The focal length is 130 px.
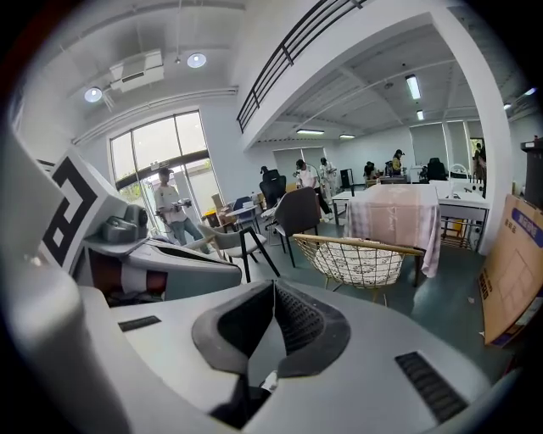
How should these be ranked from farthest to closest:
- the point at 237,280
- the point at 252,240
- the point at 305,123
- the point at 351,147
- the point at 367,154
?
the point at 351,147
the point at 367,154
the point at 305,123
the point at 252,240
the point at 237,280

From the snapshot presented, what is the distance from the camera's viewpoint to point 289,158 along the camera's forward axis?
4848mm

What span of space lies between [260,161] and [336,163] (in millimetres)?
3789

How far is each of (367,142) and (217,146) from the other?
19.251ft

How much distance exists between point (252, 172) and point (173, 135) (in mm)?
3114

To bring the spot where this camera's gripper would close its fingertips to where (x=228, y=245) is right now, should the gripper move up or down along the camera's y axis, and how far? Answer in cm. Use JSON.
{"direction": "down", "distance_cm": 17.6}

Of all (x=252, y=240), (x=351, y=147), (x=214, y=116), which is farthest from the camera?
(x=351, y=147)

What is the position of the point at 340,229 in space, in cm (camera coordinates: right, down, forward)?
(106.3, 19.5, 188.9)

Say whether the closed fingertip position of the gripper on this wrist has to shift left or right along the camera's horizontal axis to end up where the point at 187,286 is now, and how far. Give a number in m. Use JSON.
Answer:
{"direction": "left", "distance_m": 0.053}

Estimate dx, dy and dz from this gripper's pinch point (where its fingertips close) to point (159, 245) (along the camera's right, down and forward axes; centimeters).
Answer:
(-11.8, -2.2, 0.4)

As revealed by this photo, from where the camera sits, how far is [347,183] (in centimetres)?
537.7

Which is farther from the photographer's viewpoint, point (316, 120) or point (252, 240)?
point (316, 120)

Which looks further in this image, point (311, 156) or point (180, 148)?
point (311, 156)

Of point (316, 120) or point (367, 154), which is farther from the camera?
point (367, 154)

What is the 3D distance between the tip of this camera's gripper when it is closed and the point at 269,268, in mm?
1395

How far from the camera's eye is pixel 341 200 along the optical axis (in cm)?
179.8

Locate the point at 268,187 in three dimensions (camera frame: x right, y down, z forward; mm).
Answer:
(-84, -490, 2104)

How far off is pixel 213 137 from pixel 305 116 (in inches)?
117.70

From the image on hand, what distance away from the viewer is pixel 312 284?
1023 mm

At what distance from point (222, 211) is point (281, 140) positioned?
354.3 cm

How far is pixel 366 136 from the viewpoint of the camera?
4138 mm

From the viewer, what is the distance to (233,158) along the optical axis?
4.044 meters

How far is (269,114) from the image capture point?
90.24 inches

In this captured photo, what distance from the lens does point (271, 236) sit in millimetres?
2271

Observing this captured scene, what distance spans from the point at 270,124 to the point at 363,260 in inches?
128.71

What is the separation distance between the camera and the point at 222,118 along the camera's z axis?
12.068ft

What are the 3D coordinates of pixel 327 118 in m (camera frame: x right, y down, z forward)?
(1.694, -3.135, 3.288)
